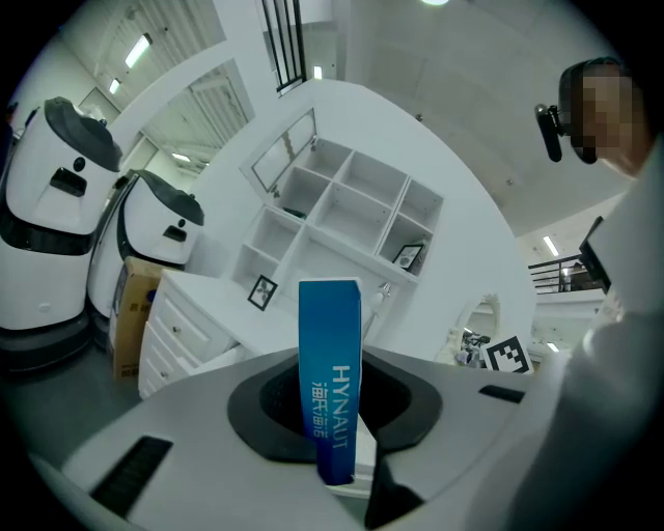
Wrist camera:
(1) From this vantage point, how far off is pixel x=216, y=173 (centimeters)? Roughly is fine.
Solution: About 119 cm.
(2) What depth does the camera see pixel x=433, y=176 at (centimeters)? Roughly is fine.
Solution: About 117 cm.
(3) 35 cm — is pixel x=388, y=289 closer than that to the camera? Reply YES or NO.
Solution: NO.
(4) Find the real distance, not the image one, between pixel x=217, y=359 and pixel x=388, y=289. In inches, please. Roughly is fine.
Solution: About 29 in.
